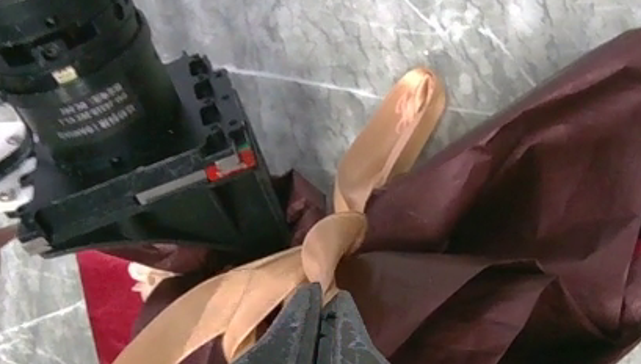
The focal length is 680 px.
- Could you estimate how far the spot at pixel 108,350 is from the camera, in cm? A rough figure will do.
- It's about 38 centimetres away.
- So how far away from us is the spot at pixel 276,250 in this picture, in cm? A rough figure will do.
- Depth: 33 centimetres.
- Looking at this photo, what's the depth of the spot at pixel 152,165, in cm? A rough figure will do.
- Depth: 27 centimetres.
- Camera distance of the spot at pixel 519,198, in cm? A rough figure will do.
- Depth: 28 centimetres.
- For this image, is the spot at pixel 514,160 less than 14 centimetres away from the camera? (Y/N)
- N
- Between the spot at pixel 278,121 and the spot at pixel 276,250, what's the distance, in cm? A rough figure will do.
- Straight line: 7 centimetres.
